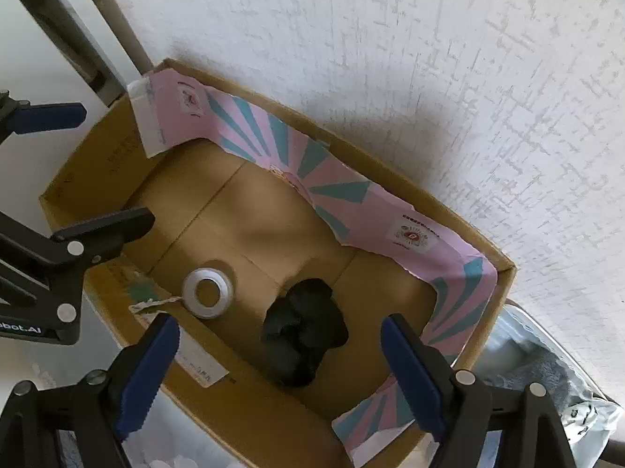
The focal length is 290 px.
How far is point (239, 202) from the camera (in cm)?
25.9
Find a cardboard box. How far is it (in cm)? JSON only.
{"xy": [200, 192], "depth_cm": 26.9}
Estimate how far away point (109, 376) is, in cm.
6.6
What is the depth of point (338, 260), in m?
0.228
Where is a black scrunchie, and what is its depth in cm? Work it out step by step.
Location: (304, 323)
Edges: (266, 348), (343, 316)
Size in pixels = √((343 - 266)² + (348 - 316)²) = 83 px
Physical size ≈ 6.2 cm
Depth = focal length · physical size / size in pixels = 290 · 6.2 / 83 = 21.7 cm
